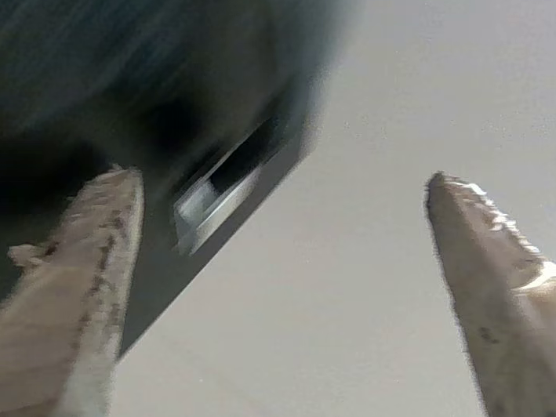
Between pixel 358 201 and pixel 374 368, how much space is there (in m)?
0.131

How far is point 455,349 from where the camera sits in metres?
0.375

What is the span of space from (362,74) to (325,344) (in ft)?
0.693

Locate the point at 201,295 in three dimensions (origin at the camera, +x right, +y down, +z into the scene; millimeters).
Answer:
(-69, 77, 438)

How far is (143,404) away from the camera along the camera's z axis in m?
0.470

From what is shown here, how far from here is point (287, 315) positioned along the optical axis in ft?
1.358

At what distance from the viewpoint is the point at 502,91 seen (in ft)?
1.133

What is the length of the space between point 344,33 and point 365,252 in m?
0.165

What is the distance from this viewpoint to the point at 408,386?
387 mm

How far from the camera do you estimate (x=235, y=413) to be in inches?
17.25

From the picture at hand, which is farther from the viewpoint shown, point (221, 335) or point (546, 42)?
point (221, 335)

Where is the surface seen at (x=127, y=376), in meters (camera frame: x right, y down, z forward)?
(-0.147, 0.163, 0.474)

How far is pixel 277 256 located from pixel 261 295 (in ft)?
0.121

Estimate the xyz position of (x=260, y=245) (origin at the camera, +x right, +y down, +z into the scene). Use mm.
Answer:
(-15, 31, 416)

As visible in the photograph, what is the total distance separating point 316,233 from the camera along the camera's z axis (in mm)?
399

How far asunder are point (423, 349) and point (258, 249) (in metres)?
0.148

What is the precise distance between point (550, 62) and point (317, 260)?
0.681 ft

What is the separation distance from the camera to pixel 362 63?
37.6 centimetres

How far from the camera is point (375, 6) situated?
370 mm
